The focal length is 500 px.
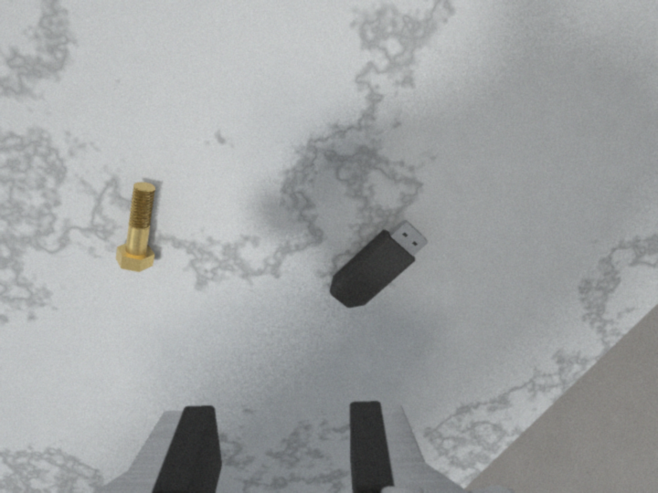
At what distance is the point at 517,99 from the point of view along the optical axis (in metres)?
0.189

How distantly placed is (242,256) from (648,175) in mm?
173

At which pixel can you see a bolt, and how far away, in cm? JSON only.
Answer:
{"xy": [138, 231], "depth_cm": 18.9}

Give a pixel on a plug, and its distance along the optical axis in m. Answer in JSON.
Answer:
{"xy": [376, 265], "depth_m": 0.208}

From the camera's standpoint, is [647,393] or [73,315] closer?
[73,315]

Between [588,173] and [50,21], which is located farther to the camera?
[588,173]

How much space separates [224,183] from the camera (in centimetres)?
19.4

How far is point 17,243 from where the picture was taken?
0.198 metres

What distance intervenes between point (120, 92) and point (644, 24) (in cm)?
18.9

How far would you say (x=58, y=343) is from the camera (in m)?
0.222

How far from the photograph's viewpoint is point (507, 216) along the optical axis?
0.211 metres

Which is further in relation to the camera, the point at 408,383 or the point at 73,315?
the point at 408,383

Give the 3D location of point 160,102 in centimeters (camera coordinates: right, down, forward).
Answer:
(-6.0, -5.1, 17.8)

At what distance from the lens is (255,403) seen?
0.248m

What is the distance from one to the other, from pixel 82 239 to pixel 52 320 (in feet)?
0.144

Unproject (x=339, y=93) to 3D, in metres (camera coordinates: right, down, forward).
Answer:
(0.004, -0.056, 0.182)

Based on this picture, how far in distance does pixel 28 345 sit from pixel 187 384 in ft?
0.234

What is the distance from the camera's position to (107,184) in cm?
19.0

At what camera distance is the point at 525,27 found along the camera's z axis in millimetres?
177
